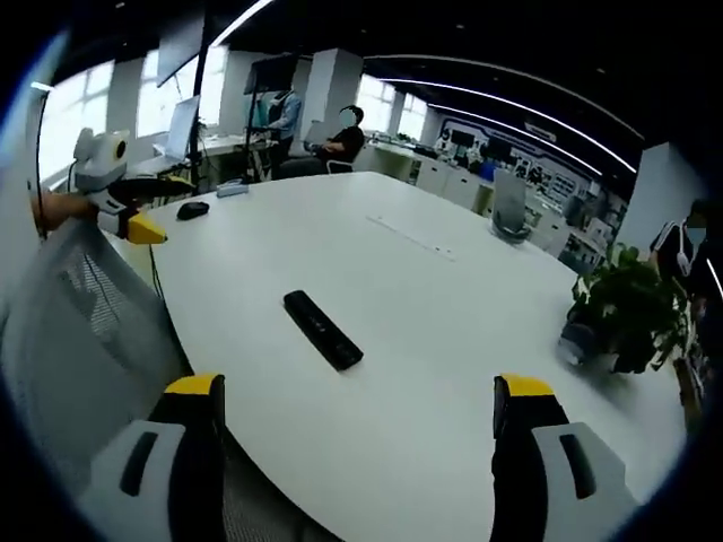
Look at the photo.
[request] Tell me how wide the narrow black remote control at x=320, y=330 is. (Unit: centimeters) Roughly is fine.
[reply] That'd be about 4 centimeters.
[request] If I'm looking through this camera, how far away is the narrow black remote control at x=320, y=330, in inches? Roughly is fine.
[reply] Roughly 13 inches.
